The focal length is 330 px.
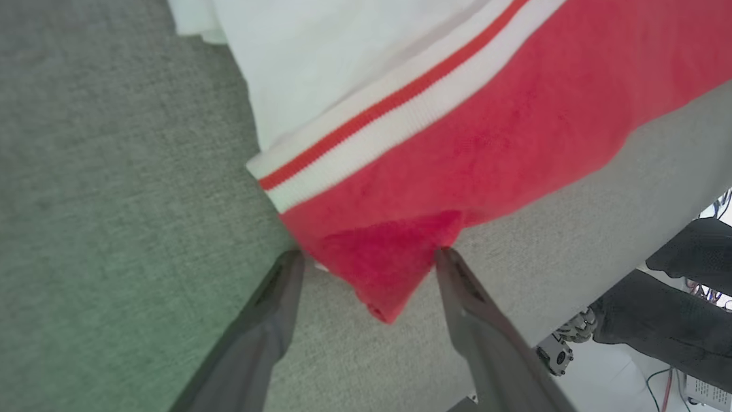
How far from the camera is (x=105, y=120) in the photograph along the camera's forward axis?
7.8 cm

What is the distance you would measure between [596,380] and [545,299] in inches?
37.86

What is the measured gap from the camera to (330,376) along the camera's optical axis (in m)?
0.12

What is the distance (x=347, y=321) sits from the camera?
11.9 centimetres

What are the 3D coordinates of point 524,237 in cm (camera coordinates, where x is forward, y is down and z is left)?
(15.9, 1.5, -7.9)

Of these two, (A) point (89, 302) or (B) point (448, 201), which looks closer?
(A) point (89, 302)

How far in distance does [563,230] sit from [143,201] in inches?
7.37

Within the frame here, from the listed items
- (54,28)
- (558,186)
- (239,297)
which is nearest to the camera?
(54,28)

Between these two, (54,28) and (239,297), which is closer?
(54,28)

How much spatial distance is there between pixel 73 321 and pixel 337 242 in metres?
0.07

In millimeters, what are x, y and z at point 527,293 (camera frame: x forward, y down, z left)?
(171, 47, -88)

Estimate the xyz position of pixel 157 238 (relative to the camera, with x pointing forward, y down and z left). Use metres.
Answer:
(0.086, 0.008, 0.053)

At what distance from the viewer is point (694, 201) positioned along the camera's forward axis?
0.27m

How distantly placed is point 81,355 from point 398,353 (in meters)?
0.10

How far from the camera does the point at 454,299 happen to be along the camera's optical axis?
84 mm

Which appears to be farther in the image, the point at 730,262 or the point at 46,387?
the point at 730,262

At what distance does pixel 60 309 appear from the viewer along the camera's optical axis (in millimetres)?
79

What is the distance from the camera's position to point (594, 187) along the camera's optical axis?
17.9cm

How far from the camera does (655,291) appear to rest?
57.7cm

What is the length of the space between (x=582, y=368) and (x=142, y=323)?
1054mm

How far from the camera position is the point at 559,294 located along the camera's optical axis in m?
0.19

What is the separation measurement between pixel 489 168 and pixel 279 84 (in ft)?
0.26

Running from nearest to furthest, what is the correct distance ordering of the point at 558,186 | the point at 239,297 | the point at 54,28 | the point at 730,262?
the point at 54,28
the point at 239,297
the point at 558,186
the point at 730,262
